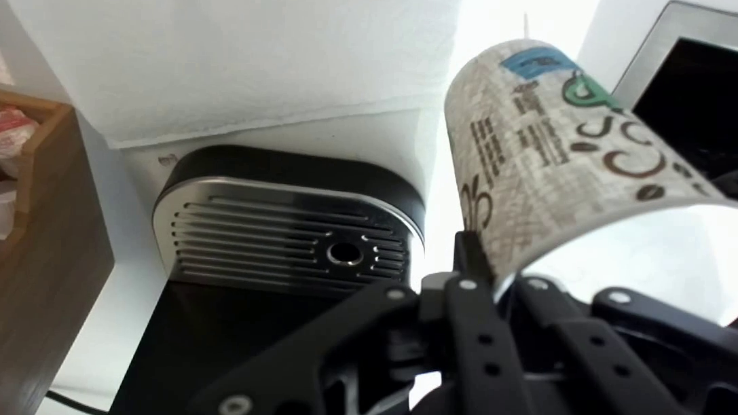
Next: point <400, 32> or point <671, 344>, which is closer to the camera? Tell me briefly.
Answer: Point <671, 344> is nearer the lens.
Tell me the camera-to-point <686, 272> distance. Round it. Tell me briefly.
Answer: 16 centimetres or so.
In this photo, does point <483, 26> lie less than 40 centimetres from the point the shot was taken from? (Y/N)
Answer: Y
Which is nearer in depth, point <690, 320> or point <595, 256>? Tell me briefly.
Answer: That's point <690, 320>.
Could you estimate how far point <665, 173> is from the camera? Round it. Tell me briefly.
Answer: Roughly 13 centimetres from the viewpoint.
